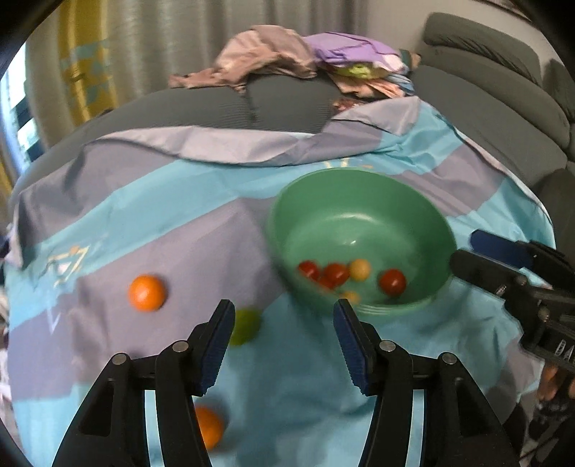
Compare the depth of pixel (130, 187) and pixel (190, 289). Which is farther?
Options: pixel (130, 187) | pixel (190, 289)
pixel (130, 187)
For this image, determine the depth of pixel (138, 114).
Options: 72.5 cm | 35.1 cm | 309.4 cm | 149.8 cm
35.1 cm
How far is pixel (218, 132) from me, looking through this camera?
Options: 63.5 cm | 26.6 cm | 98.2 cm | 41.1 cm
41.1 cm
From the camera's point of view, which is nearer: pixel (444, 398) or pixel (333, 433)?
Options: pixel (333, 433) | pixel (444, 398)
pixel (444, 398)
